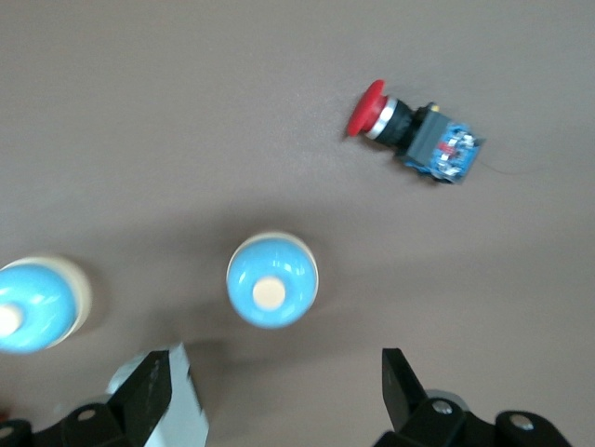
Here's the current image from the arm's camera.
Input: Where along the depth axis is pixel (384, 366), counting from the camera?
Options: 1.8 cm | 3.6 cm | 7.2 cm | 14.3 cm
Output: 14.3 cm
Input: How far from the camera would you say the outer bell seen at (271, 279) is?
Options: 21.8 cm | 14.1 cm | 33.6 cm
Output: 21.8 cm
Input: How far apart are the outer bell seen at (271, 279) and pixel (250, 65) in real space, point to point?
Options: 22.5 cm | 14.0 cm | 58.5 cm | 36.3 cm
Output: 14.0 cm
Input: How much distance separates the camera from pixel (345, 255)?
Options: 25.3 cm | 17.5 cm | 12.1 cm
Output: 25.3 cm
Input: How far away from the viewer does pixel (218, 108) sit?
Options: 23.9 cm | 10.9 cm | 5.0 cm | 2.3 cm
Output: 23.9 cm
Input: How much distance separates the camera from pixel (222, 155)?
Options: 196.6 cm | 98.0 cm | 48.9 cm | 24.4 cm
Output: 24.4 cm
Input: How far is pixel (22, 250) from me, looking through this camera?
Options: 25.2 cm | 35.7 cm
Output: 25.2 cm
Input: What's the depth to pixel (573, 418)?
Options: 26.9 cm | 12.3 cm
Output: 26.9 cm
